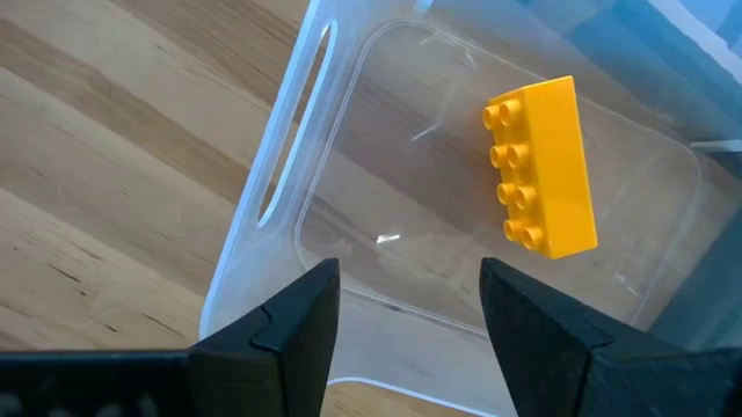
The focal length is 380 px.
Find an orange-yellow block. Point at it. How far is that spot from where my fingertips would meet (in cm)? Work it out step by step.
Where the fingertips would meet: pixel (413, 273), depth: about 10.9 cm
Orange-yellow block: pixel (529, 116), depth: about 13.1 cm
Ahead = object depth - fingertip depth = 13.1 - 10.9 = 2.2 cm
Right of the fingertips: about 4.2 cm
Down from the fingertips: about -5.1 cm
Straight-line distance = sqrt(ahead^2 + right^2 + down^2) = sqrt(2.2^2 + 4.2^2 + (-5.1)^2) = 7.0 cm
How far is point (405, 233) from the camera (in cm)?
17.0
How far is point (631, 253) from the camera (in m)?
0.18
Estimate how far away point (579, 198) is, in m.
0.14
